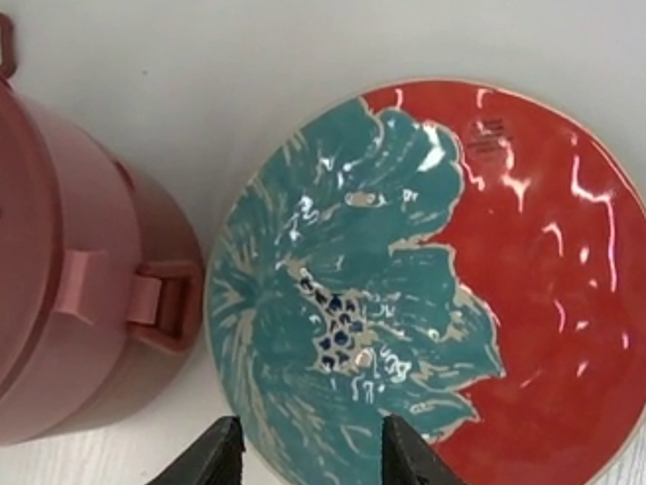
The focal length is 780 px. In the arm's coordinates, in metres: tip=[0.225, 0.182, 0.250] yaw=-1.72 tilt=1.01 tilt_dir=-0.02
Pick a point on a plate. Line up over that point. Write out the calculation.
Plate: pixel (440, 261)
Where the gripper would land: (405, 421)
Error right in the image ≈ 0.019 m
Error up in the image ≈ 0.077 m
Image right, in the arm's axes = (cos(yaw), sin(yaw)) = (cos(-1.72), sin(-1.72)) = (-0.149, -0.989)
Image up, in the arm's axes = (-sin(yaw), cos(yaw)) = (0.989, -0.149)
Move = error right * image right + error up * image up = 0.019 * (-0.149, -0.989) + 0.077 * (0.989, -0.149) = (0.073, -0.030) m
Target = tip + move = (0.225, 0.182) + (0.073, -0.030) = (0.298, 0.152) m
Distance to move = sqrt(0.073^2 + (-0.030)^2) = 0.079 m
Already lined up (within 0.02 m)? 0.079 >= 0.02, so no
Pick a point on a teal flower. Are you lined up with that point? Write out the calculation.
Teal flower: pixel (345, 324)
Where the gripper would land: (405, 421)
Error right in the image ≈ -0.027 m
Error up in the image ≈ 0.047 m
Image right, in the arm's axes = (cos(yaw), sin(yaw)) = (cos(-1.72), sin(-1.72)) = (-0.149, -0.989)
Image up, in the arm's axes = (-sin(yaw), cos(yaw)) = (0.989, -0.149)
Move = error right * image right + error up * image up = -0.027 * (-0.149, -0.989) + 0.047 * (0.989, -0.149) = (0.051, 0.020) m
Target = tip + move = (0.225, 0.182) + (0.051, 0.020) = (0.276, 0.202) m
Distance to move = sqrt(0.051^2 + 0.020^2) = 0.055 m
Lined up (within 0.02 m)? 0.055 >= 0.02, so no
